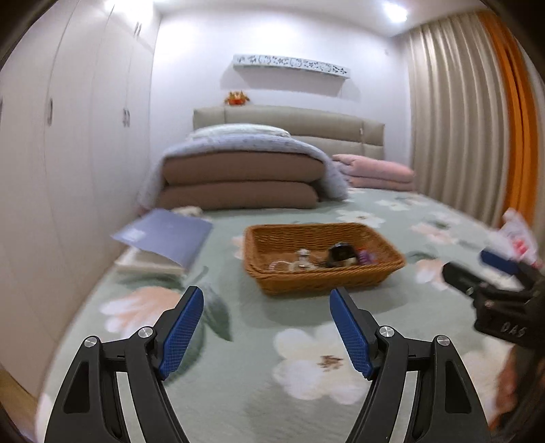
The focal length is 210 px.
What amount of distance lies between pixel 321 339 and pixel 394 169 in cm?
153.9

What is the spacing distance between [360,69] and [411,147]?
42.46 inches

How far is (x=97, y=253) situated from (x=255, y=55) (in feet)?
6.904

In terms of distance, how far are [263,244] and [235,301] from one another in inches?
6.35

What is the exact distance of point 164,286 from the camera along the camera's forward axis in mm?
350

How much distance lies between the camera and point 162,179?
2.319 ft

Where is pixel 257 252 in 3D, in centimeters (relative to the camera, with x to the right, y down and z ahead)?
(-2.2, 3.8, 42.0)

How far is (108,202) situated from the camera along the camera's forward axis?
3.802ft

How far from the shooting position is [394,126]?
1931 mm

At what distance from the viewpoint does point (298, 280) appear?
1.018 feet

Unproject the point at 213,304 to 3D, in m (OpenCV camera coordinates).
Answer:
(-0.087, 0.114, 0.316)

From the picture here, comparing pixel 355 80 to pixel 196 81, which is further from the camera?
pixel 355 80

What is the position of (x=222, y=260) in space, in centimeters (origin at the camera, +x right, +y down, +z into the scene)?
(-9.9, 5.9, 44.6)

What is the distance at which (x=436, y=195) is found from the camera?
63.68 inches

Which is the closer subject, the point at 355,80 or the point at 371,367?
the point at 371,367

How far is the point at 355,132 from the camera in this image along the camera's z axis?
1785mm

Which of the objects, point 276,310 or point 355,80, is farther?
point 355,80

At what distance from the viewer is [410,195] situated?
1.298 metres

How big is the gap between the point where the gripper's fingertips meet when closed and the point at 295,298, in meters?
0.222

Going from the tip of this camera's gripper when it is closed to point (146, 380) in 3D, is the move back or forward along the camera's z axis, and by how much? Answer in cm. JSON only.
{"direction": "back", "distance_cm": 8.4}

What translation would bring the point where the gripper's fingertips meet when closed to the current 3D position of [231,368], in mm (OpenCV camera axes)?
(-44, 126, 81)

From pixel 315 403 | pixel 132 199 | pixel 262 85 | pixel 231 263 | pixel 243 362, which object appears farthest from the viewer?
pixel 262 85

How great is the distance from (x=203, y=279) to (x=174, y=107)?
201.5 centimetres

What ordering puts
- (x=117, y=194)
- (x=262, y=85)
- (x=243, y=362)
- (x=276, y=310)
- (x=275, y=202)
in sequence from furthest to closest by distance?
(x=262, y=85) → (x=117, y=194) → (x=275, y=202) → (x=276, y=310) → (x=243, y=362)

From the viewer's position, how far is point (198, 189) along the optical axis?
2.398ft

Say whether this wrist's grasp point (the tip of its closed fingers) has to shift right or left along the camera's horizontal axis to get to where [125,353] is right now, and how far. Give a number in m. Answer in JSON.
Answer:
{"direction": "left", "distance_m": 0.053}

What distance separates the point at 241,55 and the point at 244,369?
7.316ft
